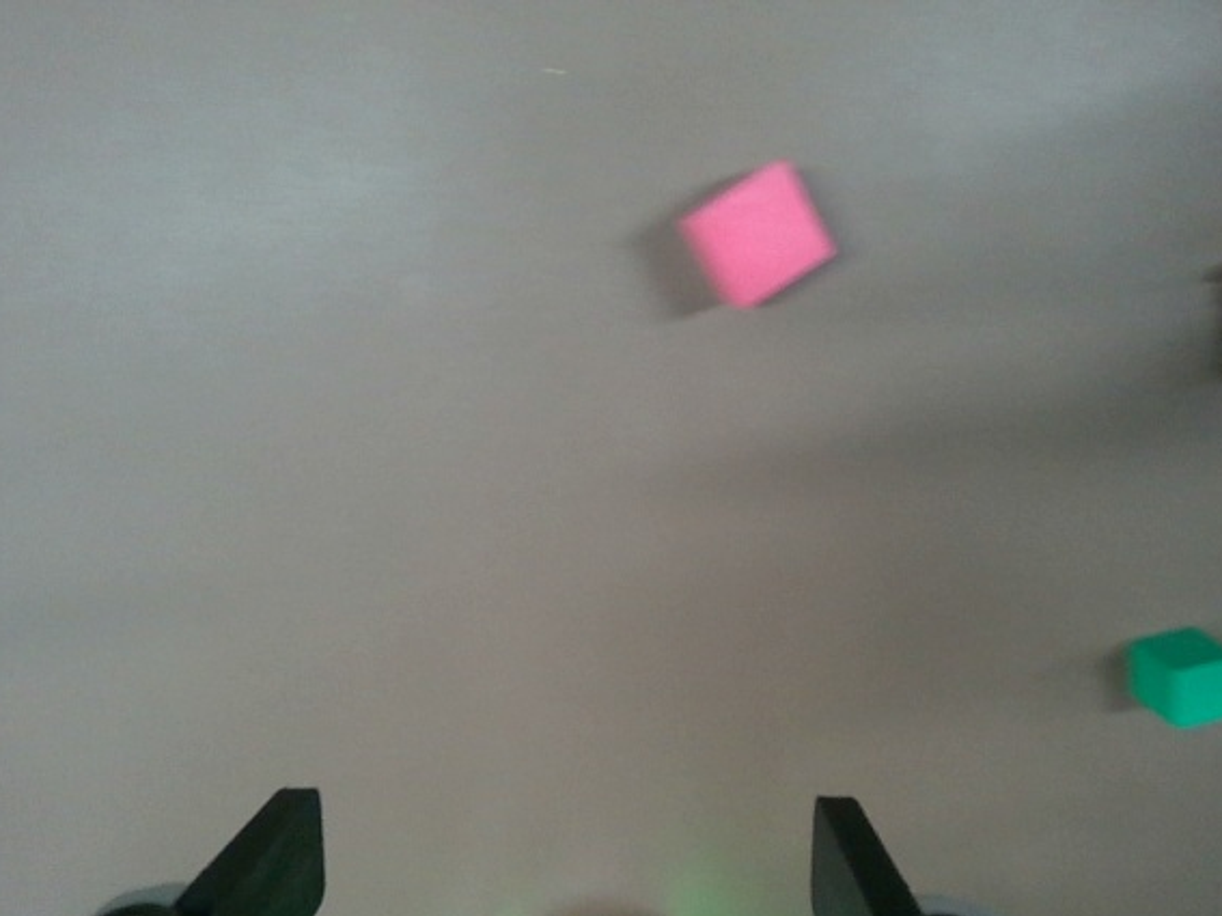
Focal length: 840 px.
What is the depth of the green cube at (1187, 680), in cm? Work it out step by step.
Actual size ≈ 6.9 cm
Edge pixels: (1181, 631), (1194, 725)
Size in pixels = √((1194 - 1181)² + (725 - 631)²) = 95 px
Depth = focal length · actual size / size in pixels = 840 · 6.9 / 95 = 61.0 cm
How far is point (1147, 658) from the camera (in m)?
0.61
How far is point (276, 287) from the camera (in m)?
0.52
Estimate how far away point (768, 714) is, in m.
0.64
